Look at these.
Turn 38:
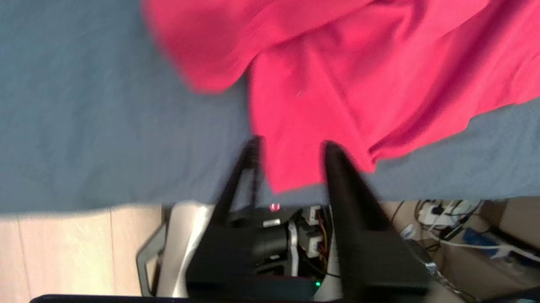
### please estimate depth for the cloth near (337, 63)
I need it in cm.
Roughly 18.4cm from the viewpoint.

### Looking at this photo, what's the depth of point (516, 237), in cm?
I'd say 114.3cm.

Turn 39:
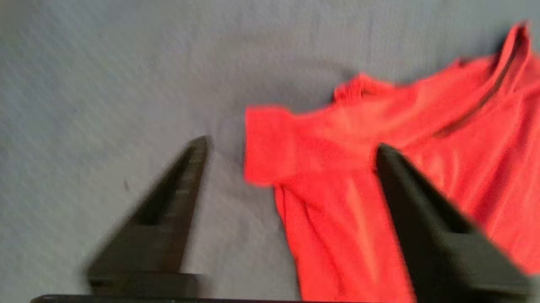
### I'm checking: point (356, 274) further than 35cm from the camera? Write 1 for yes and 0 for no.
0

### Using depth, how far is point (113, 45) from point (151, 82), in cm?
I'd say 4.1cm.

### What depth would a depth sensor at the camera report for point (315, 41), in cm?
Close to 25.1cm.

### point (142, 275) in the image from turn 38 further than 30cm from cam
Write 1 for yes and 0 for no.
1

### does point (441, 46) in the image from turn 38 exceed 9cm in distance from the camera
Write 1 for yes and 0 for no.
1

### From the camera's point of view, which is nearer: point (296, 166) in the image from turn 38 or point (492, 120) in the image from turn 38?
It's point (296, 166) in the image from turn 38.

